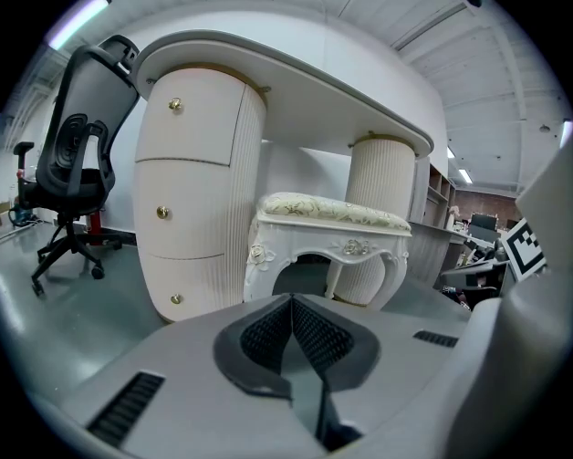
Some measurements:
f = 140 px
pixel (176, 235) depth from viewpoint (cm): 24
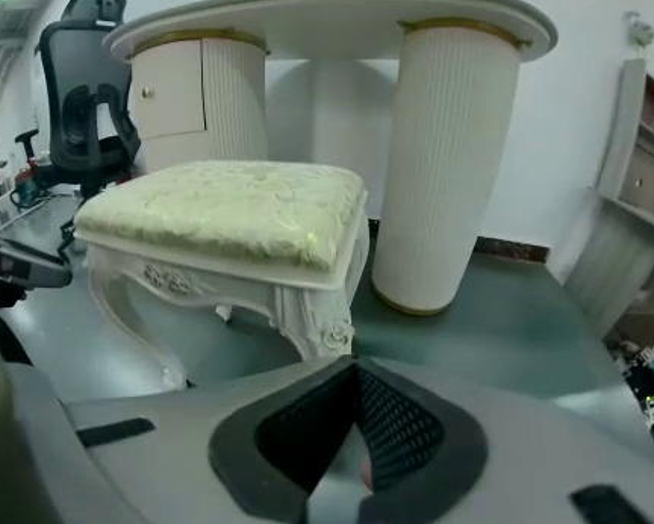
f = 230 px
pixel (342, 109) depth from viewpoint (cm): 77
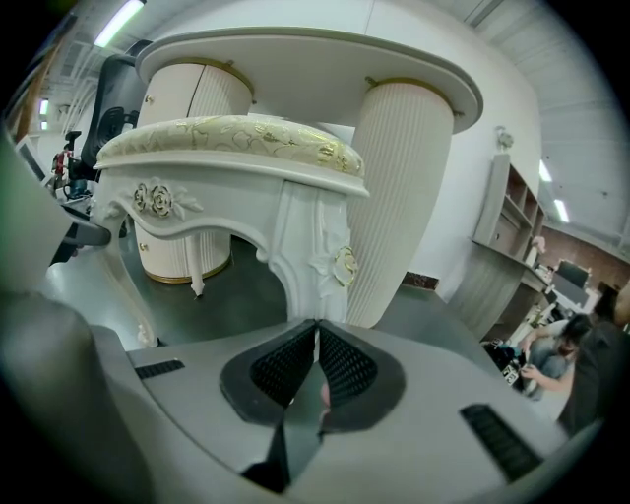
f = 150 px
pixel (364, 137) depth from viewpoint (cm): 30
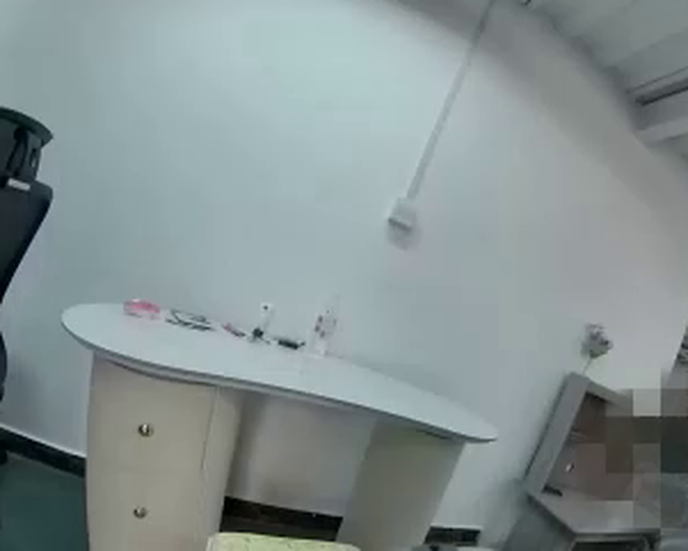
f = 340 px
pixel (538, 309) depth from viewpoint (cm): 132
